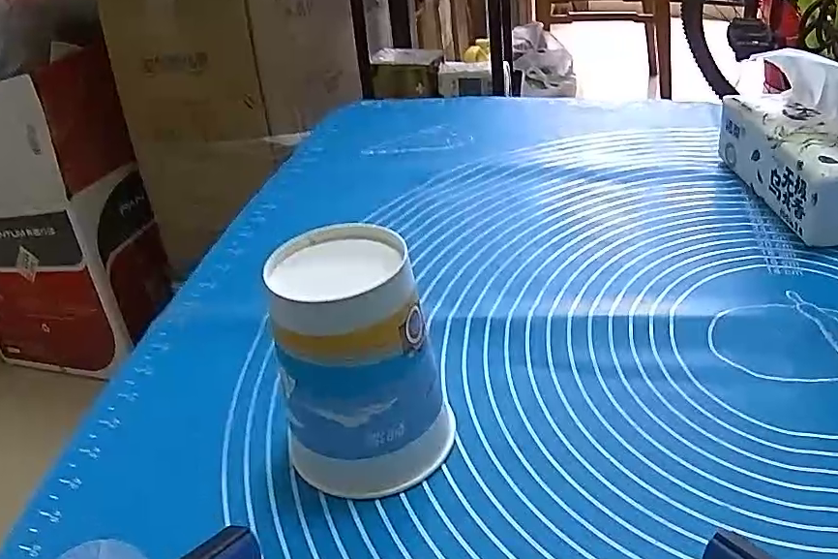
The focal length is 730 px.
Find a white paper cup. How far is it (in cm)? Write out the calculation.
Location: (369, 416)
Endpoints: (339, 224), (380, 496)
Apparent span = √((380 − 339)² + (496 − 224)²) = 275 px
Actual span ≈ 10.0 cm
Depth = focal length × actual span ÷ apparent span = 730 × 10.0 ÷ 275 = 26.5 cm
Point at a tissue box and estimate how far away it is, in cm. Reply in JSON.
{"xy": [836, 197], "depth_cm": 36.2}
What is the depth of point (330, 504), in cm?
26.5
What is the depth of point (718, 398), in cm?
29.6
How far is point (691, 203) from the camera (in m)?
0.431
